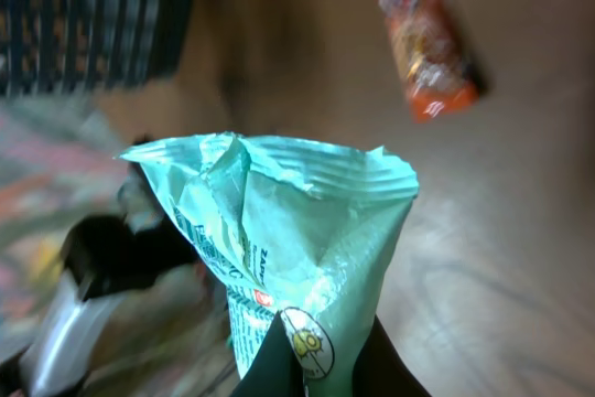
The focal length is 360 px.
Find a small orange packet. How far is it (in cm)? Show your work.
Pixel: (442, 92)
Edge pixels: (397, 62), (457, 42)
Apparent size = √((457 − 397)² + (62 − 42)²) = 63 px
Physical size ≈ 4.2 cm
Distance = focal length × physical size / apparent size = 360 × 4.2 / 63 = 24.0 cm
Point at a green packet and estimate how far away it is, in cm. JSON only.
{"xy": [288, 207], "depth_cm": 8.2}
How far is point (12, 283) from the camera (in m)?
1.04
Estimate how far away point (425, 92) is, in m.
0.25
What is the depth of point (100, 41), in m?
0.38
